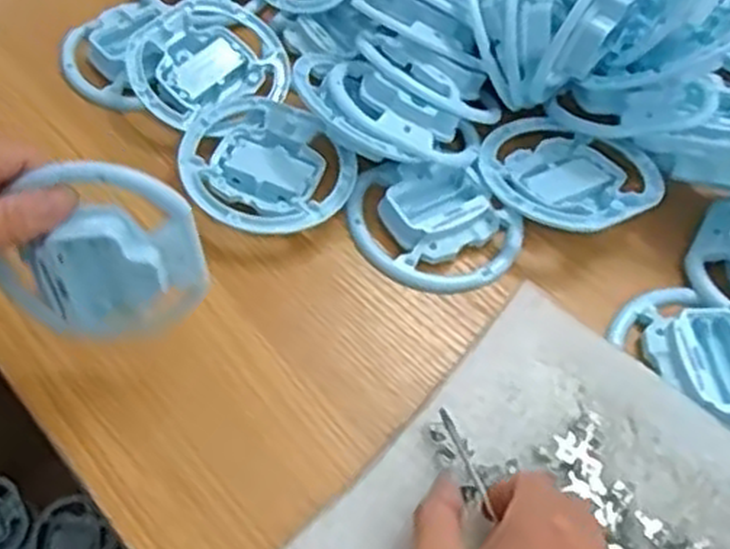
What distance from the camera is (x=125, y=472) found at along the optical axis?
39.9 centimetres

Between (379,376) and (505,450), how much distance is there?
0.075m

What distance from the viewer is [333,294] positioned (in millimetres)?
472

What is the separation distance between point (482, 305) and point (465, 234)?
0.042 metres

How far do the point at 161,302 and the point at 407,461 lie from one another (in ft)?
0.465

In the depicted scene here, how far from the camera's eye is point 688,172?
0.495m

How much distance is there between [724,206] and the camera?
51.9 centimetres

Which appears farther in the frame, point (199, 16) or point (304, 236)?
point (199, 16)

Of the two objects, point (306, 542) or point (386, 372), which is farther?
point (386, 372)

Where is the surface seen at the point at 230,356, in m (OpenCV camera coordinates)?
(-0.074, 0.044, 0.446)

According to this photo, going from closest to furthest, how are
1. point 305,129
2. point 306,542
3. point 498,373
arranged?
point 306,542 < point 498,373 < point 305,129

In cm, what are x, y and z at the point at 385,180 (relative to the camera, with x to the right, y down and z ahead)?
(1.1, -5.8, 50.4)

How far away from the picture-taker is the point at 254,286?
18.21 inches

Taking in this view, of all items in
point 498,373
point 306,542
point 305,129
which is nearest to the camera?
point 306,542

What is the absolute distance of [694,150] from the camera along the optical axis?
0.489m

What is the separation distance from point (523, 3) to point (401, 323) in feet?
0.685

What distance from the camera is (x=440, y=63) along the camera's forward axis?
1.658 feet

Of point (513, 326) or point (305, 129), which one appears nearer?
point (513, 326)

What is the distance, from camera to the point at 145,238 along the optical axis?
0.352 meters

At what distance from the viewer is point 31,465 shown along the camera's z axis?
3.415ft

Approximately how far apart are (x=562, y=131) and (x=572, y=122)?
0.011 m

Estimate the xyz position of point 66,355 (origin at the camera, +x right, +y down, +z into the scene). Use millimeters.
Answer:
(-157, 42, 420)

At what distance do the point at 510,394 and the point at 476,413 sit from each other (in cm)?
2.2
